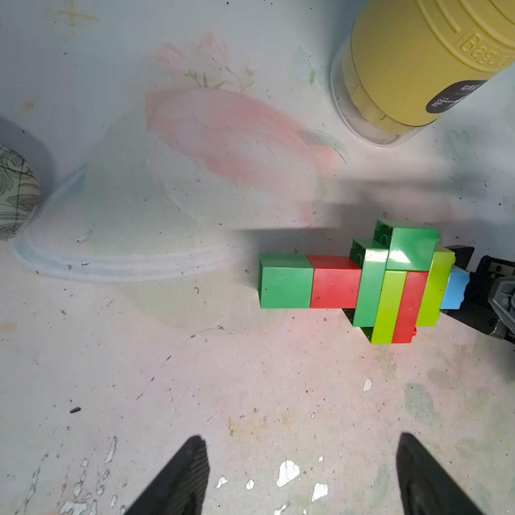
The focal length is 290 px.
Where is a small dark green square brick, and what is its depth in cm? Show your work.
Position in the image: (285, 283)
Edge pixels: (259, 281), (312, 281)
Apparent size = 312 − 259 = 53 px
Actual size ≈ 3.7 cm
Distance = focal length × actual size / apparent size = 290 × 3.7 / 53 = 20.2 cm
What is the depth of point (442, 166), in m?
0.34
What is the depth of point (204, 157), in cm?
24.4
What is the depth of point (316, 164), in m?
0.28
